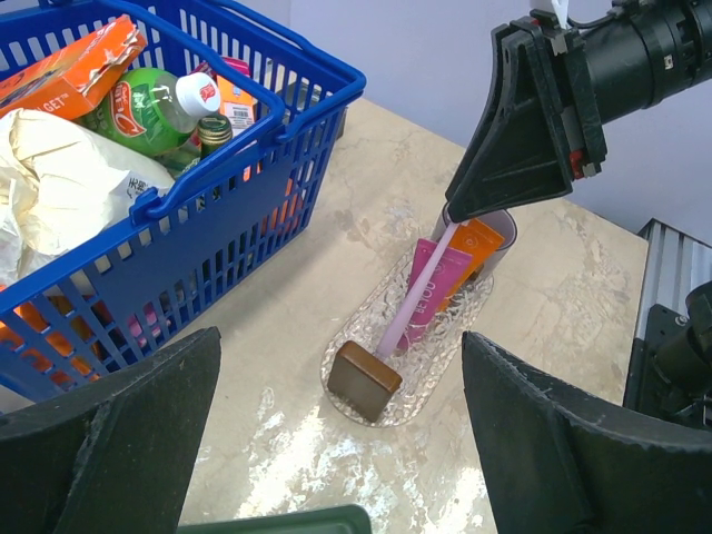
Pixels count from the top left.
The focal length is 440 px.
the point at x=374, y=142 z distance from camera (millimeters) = 704
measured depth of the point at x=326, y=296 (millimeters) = 503
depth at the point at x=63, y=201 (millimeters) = 256
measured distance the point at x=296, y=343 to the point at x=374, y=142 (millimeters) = 385
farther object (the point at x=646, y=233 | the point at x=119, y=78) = point at x=646, y=233
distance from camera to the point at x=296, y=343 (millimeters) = 459
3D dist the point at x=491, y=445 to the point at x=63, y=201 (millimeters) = 270
